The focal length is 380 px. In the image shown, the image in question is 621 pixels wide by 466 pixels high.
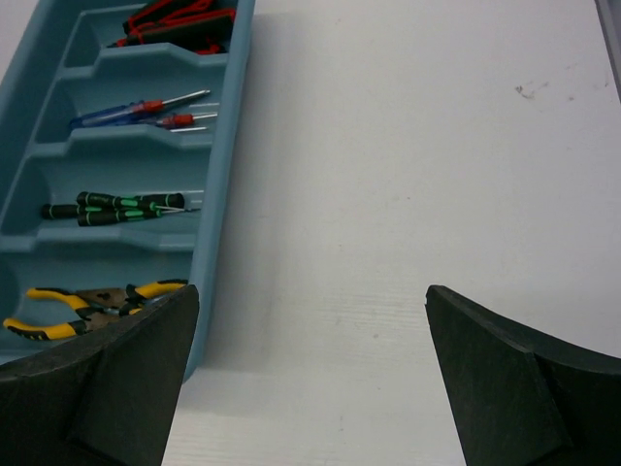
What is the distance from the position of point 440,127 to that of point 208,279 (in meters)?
0.31

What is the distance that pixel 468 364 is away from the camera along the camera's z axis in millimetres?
109

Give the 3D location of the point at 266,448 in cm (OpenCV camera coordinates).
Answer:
(-4.4, 19.3, 34.4)

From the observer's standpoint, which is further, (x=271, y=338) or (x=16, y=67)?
(x=16, y=67)

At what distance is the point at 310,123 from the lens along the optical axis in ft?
1.54

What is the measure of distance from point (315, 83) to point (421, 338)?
338 millimetres

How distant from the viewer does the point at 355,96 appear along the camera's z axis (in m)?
0.47

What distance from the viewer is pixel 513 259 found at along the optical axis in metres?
0.38

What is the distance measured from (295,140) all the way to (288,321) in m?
0.22

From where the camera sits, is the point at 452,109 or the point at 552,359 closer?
the point at 552,359

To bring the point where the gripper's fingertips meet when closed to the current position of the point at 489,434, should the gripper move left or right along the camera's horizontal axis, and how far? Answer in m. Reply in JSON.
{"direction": "right", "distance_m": 0.047}

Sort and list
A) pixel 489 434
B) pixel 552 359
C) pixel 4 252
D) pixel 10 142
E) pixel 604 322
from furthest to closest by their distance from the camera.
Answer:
pixel 10 142
pixel 4 252
pixel 604 322
pixel 489 434
pixel 552 359

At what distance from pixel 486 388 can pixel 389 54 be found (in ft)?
1.59

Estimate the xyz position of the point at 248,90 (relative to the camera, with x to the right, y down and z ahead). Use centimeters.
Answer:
(-8.8, -19.2, 50.3)

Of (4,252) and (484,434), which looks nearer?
(484,434)

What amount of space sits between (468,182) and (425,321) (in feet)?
0.53

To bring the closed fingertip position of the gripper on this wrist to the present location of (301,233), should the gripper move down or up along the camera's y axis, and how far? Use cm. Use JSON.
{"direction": "up", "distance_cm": 2.6}

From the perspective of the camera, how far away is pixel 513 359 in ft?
0.27

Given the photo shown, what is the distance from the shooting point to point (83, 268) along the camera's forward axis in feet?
1.34

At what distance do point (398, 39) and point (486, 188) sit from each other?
0.794ft

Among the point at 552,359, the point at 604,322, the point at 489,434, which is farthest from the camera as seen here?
the point at 604,322

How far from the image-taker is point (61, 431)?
2.74 inches

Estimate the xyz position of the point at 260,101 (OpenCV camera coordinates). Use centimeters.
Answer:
(-7.1, -17.4, 49.4)

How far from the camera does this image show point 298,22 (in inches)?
21.24

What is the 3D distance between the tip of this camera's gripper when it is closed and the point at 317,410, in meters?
0.24

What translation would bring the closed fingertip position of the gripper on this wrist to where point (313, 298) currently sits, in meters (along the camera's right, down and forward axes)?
(0.001, 0.040, 0.239)

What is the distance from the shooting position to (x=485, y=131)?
433mm
